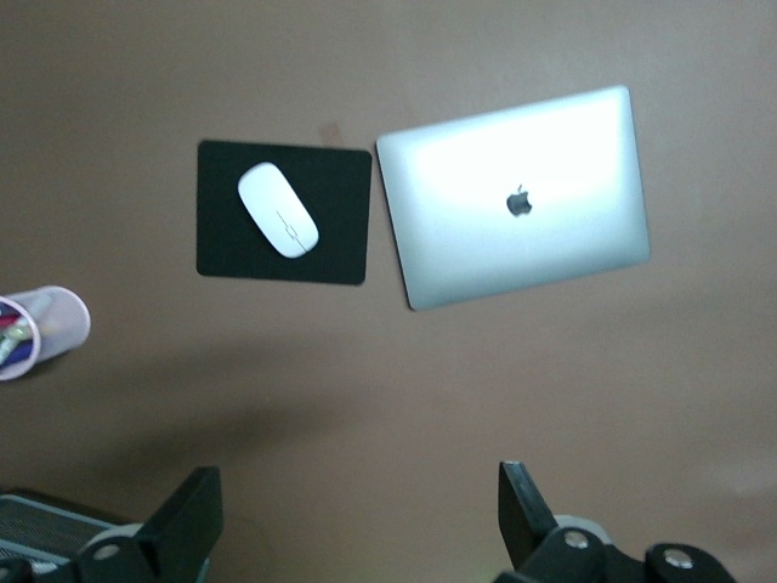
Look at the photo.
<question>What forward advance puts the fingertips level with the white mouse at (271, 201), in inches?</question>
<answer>15.4 in or so.</answer>
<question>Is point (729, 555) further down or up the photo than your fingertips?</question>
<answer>Point (729, 555) is further down in the photo.</answer>
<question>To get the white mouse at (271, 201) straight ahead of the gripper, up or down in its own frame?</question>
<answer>It's up in the gripper's frame.</answer>
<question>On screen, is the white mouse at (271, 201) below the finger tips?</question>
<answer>No.</answer>
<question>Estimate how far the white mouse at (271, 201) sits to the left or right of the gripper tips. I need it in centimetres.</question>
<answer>Probably 13.0 cm to the left.</answer>
